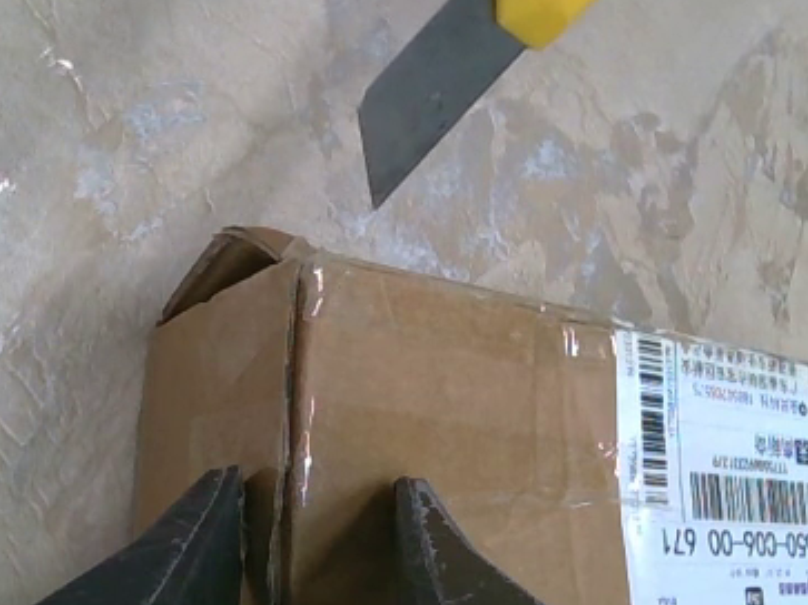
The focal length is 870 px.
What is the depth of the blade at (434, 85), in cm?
11.7
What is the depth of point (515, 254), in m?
0.27
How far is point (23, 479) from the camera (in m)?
0.18
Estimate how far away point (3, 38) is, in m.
0.19
